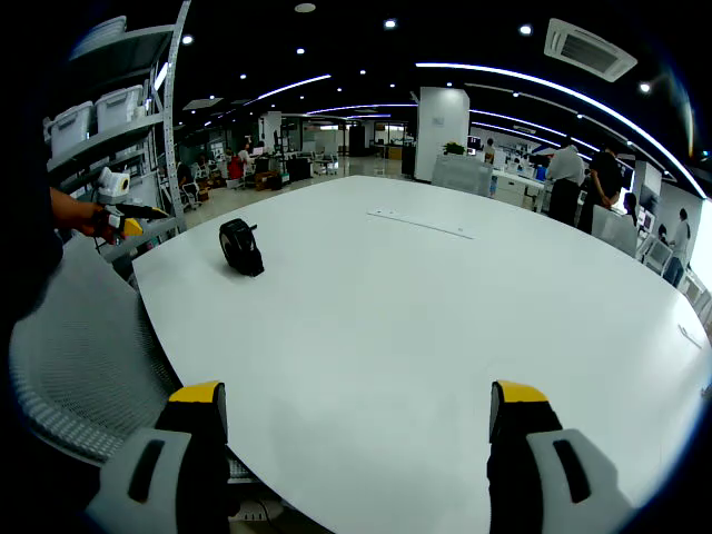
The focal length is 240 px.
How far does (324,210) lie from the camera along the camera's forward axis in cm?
67.0

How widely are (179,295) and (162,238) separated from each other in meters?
1.538

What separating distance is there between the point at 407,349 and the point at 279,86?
6140mm

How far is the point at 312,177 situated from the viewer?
15.997 feet

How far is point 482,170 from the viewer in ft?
4.580

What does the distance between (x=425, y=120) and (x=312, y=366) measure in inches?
236.05

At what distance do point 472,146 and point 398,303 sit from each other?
21.718 feet

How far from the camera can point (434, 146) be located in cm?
477.3

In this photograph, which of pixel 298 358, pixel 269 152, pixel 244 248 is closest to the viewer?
pixel 298 358

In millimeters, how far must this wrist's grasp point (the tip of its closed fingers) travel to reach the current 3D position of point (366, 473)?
94

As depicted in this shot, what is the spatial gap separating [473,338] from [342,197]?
683 millimetres

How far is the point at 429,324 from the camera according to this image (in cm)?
28.2

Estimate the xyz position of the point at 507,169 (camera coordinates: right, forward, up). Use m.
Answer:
(3.205, 3.976, 2.286)

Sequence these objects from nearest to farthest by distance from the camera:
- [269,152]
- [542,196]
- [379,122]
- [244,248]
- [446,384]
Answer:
[446,384] → [244,248] → [542,196] → [269,152] → [379,122]

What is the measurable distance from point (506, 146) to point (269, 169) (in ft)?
20.404

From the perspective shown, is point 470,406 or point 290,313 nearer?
point 470,406

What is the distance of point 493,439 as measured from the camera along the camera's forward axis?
0.220 ft

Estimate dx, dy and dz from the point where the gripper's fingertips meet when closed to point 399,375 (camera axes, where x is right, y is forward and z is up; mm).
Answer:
(37, 95, -39)

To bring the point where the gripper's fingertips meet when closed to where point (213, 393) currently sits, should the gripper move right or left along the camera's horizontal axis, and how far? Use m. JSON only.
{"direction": "left", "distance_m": 0.073}

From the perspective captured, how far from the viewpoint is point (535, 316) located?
0.927 ft

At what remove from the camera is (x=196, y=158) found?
181.57 inches

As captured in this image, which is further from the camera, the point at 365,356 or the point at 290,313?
the point at 290,313

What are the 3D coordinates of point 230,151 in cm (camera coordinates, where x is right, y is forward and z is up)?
(-310.1, 449.5, 298.2)

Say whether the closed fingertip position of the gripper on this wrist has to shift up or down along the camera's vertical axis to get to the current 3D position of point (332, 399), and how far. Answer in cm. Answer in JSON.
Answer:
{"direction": "down", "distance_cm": 5.4}

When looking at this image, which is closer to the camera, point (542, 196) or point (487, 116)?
point (542, 196)

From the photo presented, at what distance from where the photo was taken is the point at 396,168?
5493 millimetres

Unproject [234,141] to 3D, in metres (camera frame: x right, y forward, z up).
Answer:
(-3.450, 5.054, 3.682)
